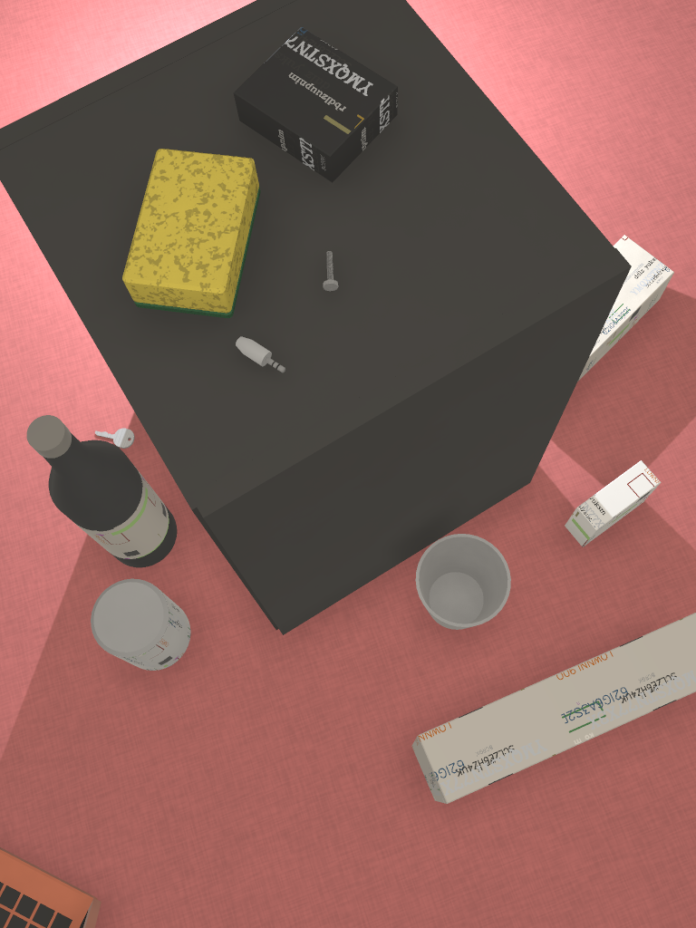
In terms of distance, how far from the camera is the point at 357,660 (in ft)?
3.105

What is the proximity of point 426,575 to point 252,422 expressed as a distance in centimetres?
40.6

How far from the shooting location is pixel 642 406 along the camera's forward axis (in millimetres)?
1027

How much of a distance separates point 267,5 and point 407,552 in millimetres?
524

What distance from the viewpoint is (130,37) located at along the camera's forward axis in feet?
4.043

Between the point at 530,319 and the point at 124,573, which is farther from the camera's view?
the point at 124,573

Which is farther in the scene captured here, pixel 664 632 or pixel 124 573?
pixel 124 573

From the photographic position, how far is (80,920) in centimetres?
86.5

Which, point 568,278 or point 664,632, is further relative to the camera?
point 664,632

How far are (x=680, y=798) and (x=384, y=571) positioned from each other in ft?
1.187

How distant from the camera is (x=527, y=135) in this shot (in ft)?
3.786

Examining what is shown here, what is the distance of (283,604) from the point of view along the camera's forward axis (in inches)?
33.17

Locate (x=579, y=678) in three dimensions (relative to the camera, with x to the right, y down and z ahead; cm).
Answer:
(18.6, 17.3, 74.0)

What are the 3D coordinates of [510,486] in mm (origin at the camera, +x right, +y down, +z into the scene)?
(170, 23, 959)

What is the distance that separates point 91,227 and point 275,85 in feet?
0.506

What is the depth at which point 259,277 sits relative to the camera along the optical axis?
59.5 centimetres

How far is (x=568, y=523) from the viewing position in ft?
3.177
